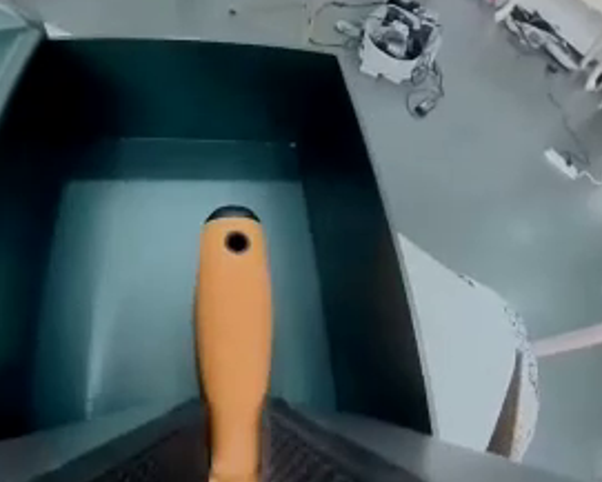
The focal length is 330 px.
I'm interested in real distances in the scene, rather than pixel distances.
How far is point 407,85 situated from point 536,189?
756mm

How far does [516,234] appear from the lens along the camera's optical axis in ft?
4.189

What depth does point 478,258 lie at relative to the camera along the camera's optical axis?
1172 mm

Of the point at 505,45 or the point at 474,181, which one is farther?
the point at 505,45

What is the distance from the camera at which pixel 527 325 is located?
44.66 inches

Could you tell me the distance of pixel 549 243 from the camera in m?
1.321

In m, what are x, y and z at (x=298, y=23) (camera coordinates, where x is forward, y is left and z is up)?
(1.450, -0.019, 1.041)

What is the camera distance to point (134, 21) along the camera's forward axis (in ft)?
4.014

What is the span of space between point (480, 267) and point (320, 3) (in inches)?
58.97

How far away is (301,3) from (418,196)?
1.186 m

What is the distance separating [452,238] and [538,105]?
1.329m

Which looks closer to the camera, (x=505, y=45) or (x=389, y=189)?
(x=389, y=189)

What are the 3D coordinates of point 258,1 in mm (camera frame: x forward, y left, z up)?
(1462, 173, 1206)

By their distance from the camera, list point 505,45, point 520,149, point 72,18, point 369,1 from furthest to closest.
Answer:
1. point 505,45
2. point 369,1
3. point 520,149
4. point 72,18

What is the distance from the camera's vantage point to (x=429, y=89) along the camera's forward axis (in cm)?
148.3

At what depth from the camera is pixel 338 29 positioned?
1499 millimetres

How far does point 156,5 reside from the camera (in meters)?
1.292
